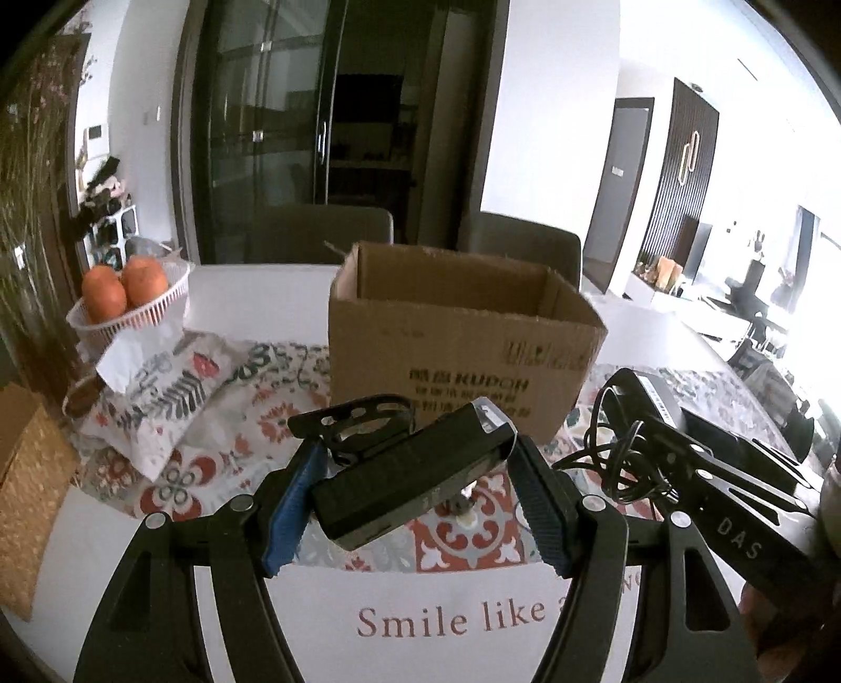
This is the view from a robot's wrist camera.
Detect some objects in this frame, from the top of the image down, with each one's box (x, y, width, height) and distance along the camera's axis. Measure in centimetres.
1. dark gray chair: [245, 204, 149, 60]; 67.8 cm
2. dark gray chair: [460, 212, 122, 77]; 82.9 cm
3. brown cardboard box: [329, 243, 278, 200]; 23.7 cm

